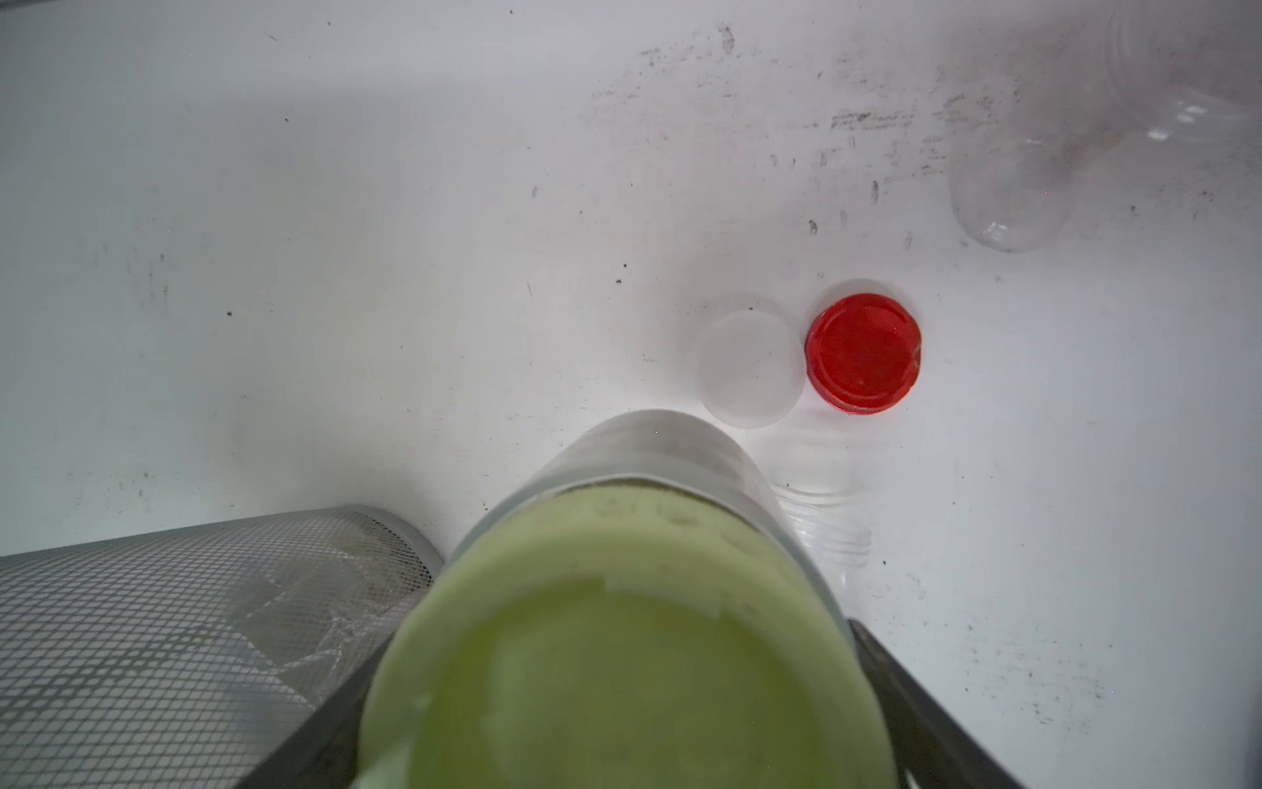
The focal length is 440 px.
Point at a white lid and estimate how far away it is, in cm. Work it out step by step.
Location: (751, 369)
Edge pixels: (695, 368), (805, 370)
Apparent size = sqrt((805 - 695)^2 + (370 - 368)^2) = 110 px
Real size: about 6.5 cm
Distance from the camera = focal length * real size / apparent size = 440 * 6.5 / 110 = 26.0 cm
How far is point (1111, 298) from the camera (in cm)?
24.2
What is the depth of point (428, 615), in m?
0.07
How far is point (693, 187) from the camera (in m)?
0.29
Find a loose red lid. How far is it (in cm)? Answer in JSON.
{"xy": [863, 354], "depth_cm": 25.3}
